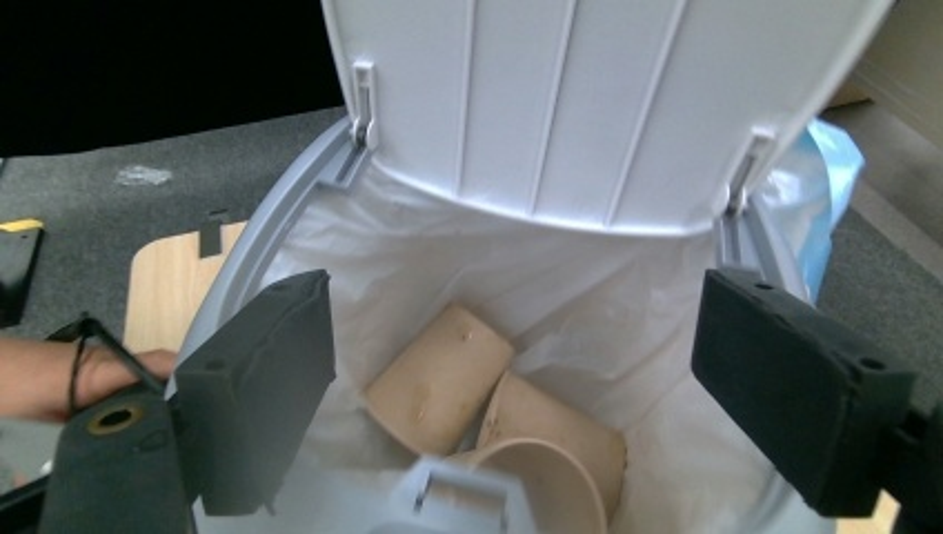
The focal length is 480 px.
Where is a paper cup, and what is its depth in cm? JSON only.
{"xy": [428, 394], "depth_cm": 28.0}
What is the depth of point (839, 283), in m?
1.290
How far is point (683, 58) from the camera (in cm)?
15.7
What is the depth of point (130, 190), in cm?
141.8
